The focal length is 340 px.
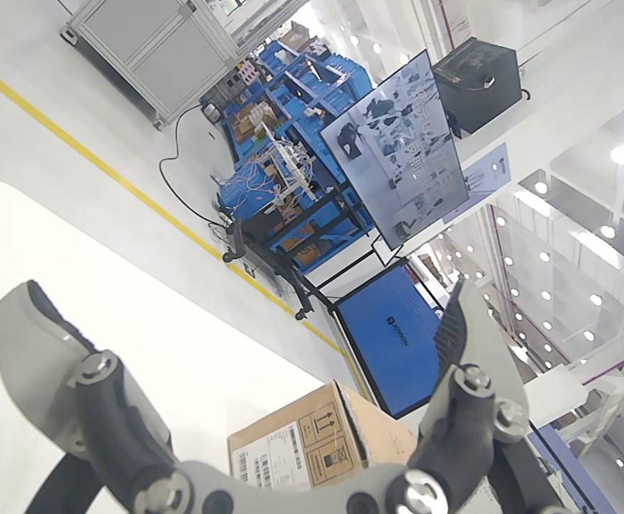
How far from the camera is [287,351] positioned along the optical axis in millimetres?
2409

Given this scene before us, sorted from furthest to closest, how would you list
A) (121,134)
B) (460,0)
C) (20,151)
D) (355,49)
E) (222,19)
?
1. (355,49)
2. (460,0)
3. (222,19)
4. (121,134)
5. (20,151)

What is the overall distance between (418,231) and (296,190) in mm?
1132

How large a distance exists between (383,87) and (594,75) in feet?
8.088

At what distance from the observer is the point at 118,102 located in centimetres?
242.0

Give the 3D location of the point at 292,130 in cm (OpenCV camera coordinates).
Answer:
(-23.3, -147.7, 400.0)

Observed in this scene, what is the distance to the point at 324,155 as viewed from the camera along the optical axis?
3411mm

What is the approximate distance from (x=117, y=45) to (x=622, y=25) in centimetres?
446.3

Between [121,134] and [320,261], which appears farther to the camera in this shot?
[320,261]

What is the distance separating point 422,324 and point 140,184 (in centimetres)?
286.6

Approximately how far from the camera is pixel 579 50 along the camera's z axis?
3.281 metres

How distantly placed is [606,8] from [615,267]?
126.09 inches

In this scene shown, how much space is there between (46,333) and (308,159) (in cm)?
331.1

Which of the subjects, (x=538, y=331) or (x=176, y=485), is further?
(x=538, y=331)

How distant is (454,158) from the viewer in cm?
266.1

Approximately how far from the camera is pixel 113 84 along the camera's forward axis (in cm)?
253.4

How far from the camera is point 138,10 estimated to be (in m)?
2.380

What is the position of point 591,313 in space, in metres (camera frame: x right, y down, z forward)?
(4.582, 0.913, 5.548)

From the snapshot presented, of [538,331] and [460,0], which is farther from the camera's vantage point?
[538,331]

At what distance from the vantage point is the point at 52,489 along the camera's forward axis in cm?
7.0

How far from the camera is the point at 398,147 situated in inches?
95.49

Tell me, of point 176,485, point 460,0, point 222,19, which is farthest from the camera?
point 460,0

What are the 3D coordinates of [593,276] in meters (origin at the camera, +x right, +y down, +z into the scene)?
(4.041, 0.274, 4.881)
